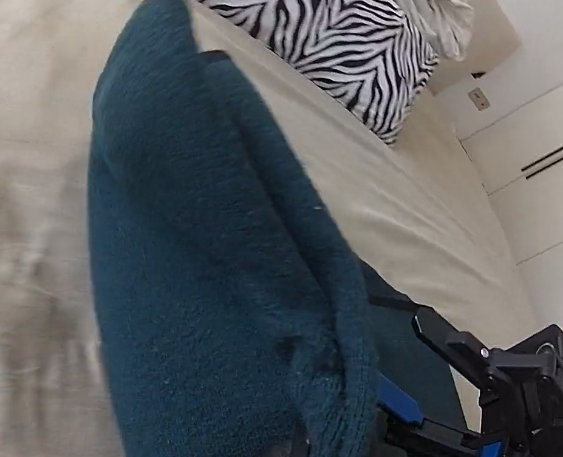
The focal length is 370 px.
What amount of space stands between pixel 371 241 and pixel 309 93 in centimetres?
28.3

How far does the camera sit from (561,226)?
161.2 cm

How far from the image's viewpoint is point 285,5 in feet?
1.885

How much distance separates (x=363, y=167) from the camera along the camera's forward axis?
54.5cm

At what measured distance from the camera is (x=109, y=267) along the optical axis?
147 mm

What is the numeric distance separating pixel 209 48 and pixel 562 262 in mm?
1930

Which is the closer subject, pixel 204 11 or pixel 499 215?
pixel 204 11

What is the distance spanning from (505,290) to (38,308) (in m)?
0.942

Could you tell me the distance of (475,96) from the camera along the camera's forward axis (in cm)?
204.7

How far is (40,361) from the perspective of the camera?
0.462ft

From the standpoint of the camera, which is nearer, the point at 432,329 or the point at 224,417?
the point at 224,417

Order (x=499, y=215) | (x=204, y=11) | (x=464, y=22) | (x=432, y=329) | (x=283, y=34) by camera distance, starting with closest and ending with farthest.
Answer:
(x=432, y=329), (x=204, y=11), (x=283, y=34), (x=464, y=22), (x=499, y=215)

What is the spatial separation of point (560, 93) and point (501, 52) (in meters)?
0.579

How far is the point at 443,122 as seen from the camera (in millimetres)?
1508

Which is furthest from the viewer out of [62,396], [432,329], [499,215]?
[499,215]

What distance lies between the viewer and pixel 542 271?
1617 mm

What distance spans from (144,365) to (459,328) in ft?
1.594

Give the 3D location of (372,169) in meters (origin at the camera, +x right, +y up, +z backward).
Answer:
(0.139, 0.096, -0.573)

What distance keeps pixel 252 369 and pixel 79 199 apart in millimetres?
160

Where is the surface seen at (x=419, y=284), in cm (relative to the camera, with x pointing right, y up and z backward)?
(18.1, -7.0, -46.1)

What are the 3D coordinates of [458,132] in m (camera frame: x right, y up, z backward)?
(1.160, 0.714, -2.290)

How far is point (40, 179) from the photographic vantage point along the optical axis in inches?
7.55

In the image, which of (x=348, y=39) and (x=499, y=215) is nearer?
(x=348, y=39)
